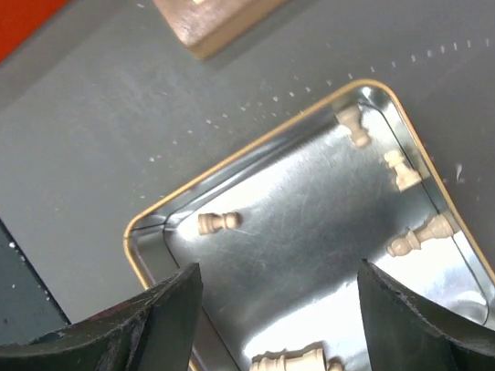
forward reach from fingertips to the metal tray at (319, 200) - 9 centimeters
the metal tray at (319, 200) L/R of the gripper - right
